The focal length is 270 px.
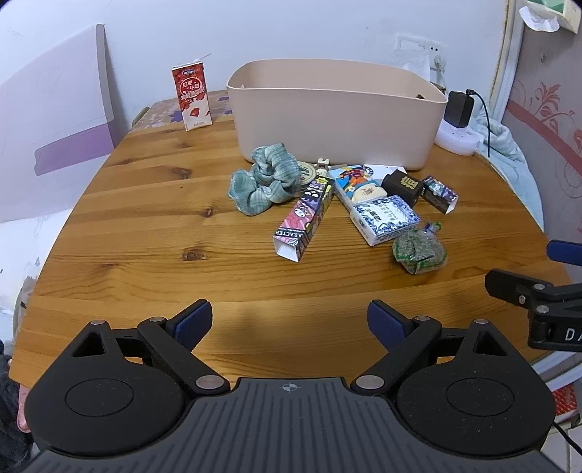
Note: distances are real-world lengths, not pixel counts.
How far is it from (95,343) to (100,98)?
731mm

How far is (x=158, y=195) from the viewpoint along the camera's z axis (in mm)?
337

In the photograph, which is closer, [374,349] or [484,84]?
[374,349]

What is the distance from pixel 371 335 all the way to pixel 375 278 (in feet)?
0.19

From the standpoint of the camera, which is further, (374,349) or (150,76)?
(150,76)

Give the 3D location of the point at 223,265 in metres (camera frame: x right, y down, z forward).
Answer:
(-0.067, 0.026, 0.261)

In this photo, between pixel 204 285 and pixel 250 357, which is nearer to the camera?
pixel 250 357

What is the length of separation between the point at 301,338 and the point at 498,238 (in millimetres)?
282

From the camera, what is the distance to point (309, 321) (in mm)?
222

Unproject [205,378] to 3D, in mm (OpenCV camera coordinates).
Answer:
(-23, 37, 62)

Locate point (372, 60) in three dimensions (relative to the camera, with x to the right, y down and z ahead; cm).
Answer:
(22.1, -48.6, 59.9)

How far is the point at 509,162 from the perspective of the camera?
537 millimetres

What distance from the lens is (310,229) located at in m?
0.27

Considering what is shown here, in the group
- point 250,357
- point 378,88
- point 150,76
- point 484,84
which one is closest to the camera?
point 250,357

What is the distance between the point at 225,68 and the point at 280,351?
0.68m

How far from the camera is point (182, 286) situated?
0.803ft

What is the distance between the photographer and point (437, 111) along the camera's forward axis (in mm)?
281

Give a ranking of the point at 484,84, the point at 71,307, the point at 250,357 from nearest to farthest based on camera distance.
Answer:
the point at 250,357 → the point at 71,307 → the point at 484,84

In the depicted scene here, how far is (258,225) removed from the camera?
0.30m

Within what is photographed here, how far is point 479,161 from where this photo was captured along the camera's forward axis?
40.4cm

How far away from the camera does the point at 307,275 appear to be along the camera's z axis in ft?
0.83

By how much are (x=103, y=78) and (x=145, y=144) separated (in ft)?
1.08

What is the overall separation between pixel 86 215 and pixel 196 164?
0.19m
